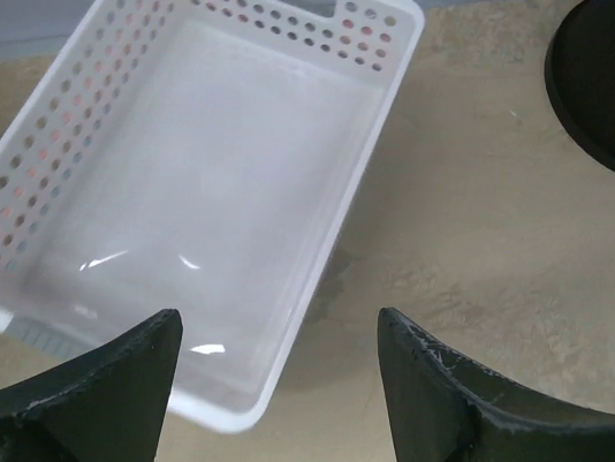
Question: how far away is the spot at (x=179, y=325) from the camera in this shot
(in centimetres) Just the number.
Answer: 14.3

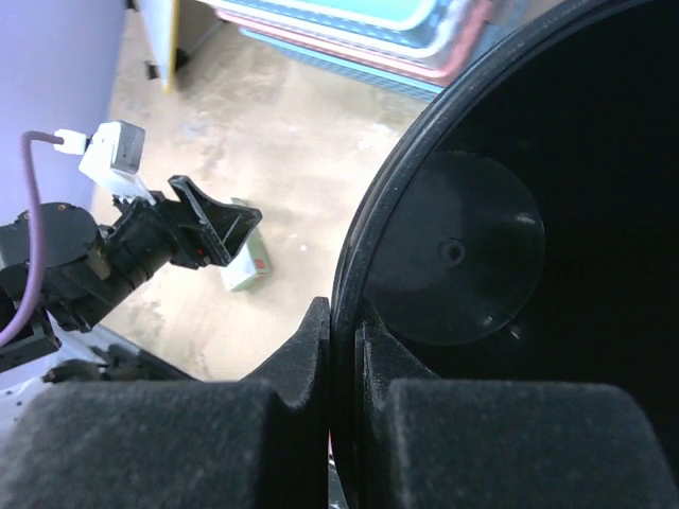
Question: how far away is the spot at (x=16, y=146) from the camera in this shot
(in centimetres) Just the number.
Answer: 66.4

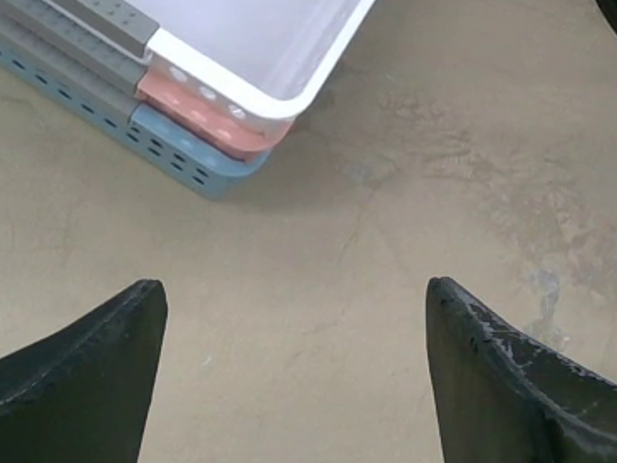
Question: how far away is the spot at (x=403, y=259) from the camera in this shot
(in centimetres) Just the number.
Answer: 43.0

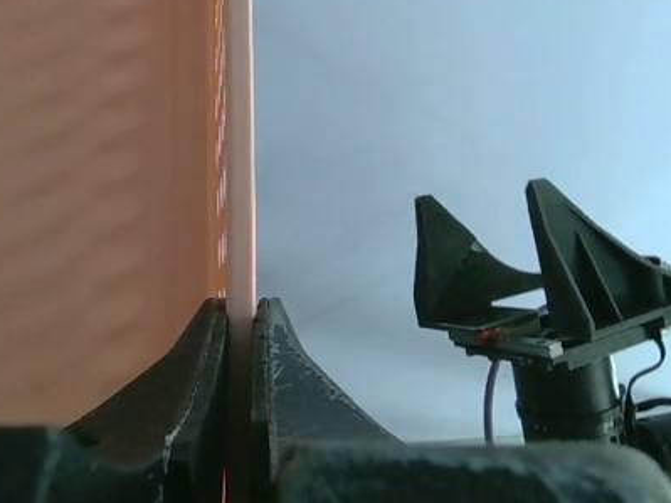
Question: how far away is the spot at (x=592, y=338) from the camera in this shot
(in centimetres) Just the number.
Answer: 33.1

